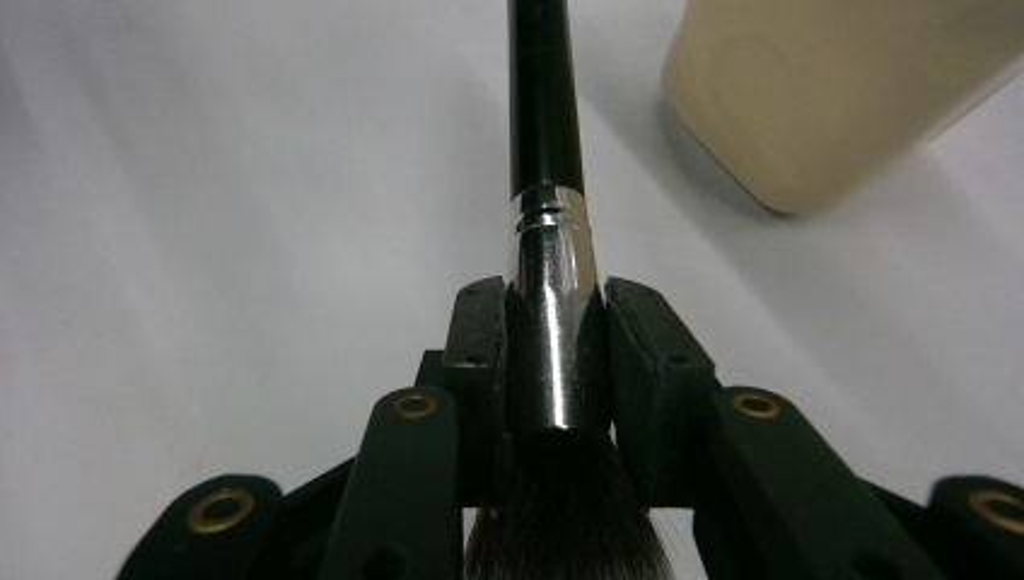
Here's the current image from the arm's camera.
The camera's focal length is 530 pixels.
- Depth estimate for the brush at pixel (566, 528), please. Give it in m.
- Approximately 0.07 m
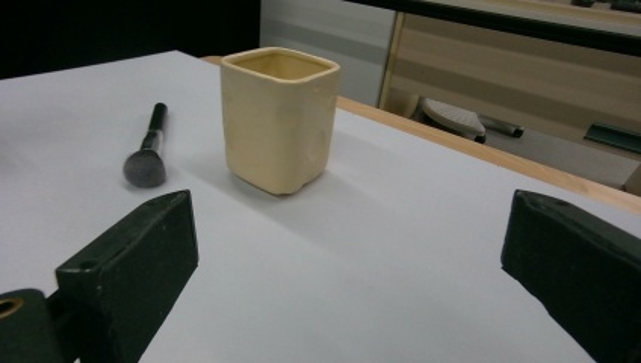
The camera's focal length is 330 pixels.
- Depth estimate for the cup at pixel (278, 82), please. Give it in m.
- Approximately 0.23 m
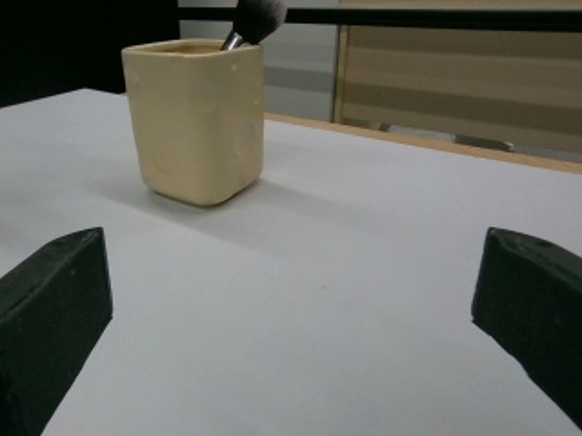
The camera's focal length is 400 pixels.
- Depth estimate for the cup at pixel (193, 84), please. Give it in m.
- Approximately 0.25 m
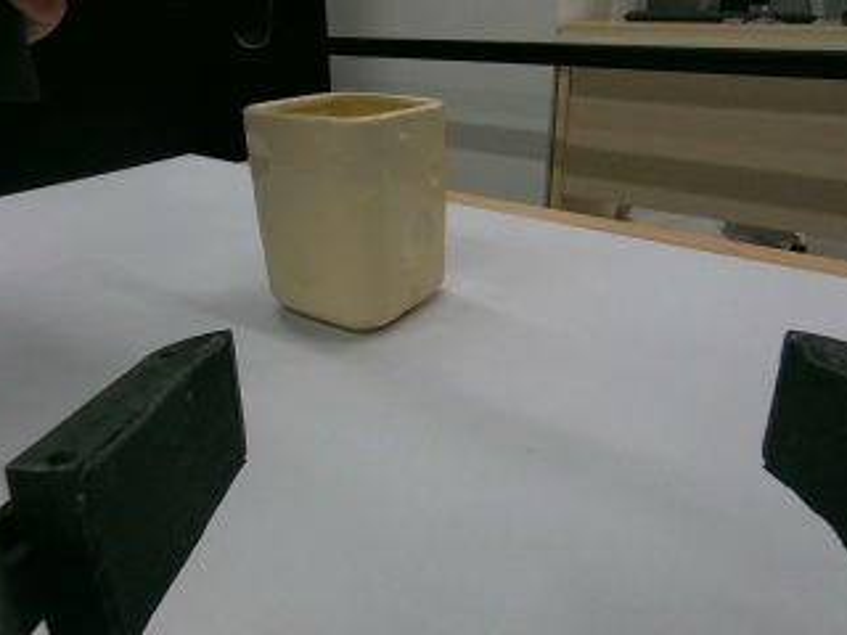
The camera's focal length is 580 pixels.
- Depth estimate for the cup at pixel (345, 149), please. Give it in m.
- Approximately 0.25 m
